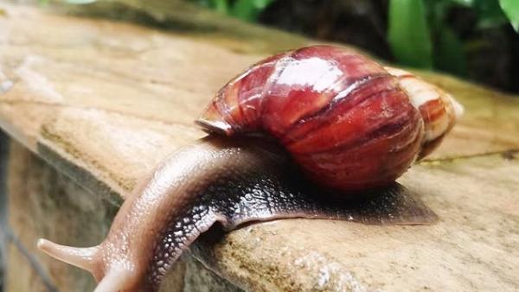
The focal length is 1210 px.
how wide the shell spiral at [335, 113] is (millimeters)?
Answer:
38 mm
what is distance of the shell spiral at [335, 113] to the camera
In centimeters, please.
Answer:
33.4 cm
